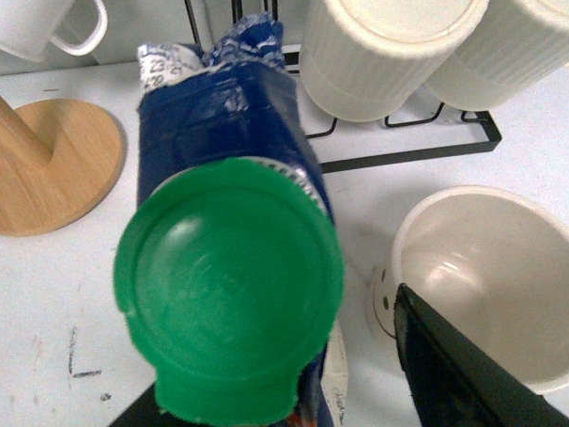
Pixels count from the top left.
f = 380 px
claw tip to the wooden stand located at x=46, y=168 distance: 26.6 cm.
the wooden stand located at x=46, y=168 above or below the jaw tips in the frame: Above.
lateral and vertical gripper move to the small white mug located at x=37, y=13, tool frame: 14.0 cm left, 5.9 cm up.
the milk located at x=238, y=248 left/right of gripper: Left.
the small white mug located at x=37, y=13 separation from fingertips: 21.3 cm.
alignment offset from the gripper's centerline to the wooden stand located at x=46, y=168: 18.7 cm left, 4.7 cm down.
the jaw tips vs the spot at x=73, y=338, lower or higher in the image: Higher.
